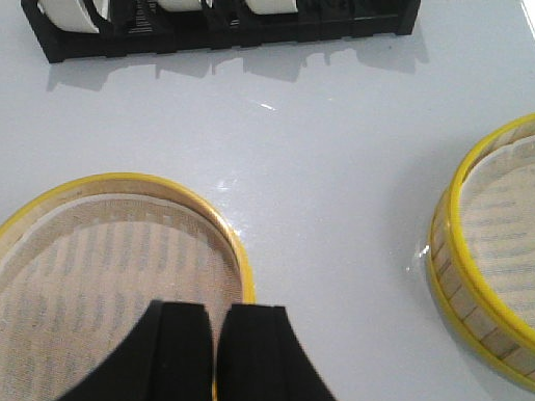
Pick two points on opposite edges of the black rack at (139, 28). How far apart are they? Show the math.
Real size ~ 40.2 cm
Edge pixels: (34, 31), (410, 31)
Size in the image = 410 - 34 = 376 px
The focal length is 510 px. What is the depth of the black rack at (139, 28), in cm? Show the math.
Distance = focal length * real size / size in the image = 510 * 40.2 / 376 = 54.5 cm
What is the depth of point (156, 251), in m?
0.430
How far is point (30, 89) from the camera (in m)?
0.570
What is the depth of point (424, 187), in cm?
46.0
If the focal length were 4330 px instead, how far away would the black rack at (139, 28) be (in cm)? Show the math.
Distance = focal length * real size / size in the image = 4330 * 40.2 / 376 = 462.9 cm
